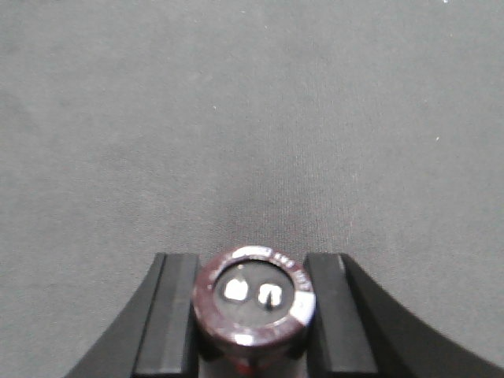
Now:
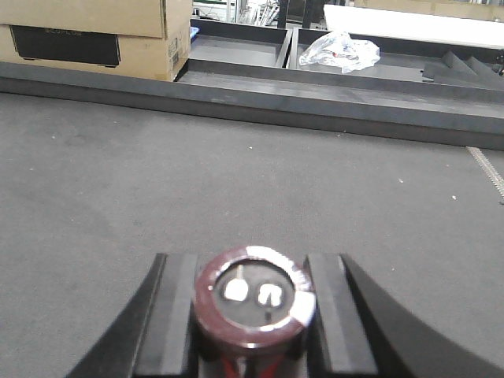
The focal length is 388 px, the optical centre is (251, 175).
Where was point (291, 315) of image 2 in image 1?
moved
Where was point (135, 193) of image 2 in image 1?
[69, 55]
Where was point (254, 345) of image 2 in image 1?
moved
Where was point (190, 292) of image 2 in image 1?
moved
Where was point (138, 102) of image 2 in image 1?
out of view
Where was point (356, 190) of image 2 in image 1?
[385, 29]
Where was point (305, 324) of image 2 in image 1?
moved
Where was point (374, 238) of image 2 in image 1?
[410, 99]
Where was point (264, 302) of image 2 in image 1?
moved
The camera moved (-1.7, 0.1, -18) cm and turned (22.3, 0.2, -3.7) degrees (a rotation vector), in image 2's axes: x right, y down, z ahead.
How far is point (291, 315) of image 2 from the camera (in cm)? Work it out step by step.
Same point in image 1: it moved, so can't triangulate
Estimated depth ~ 8.7 cm
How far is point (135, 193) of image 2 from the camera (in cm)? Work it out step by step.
Same point in image 1: (69, 55)
Lens distortion: small
Without the rotation = (69, 55) rotated by (-22.3, -0.2, 3.7) degrees = (79, 199)
Parallax in x = 79 - 135 = -56 px
Pixels from centre = 79 - 251 = -172 px
Depth = (focal length * move right - pixels from centre * move ahead) / parallax = (388 * (-1.7) - (-172) * (-18)) / (-56) = (-659.6 - 3096) / (-56) = -3755.6 / (-56) = 67.1 cm
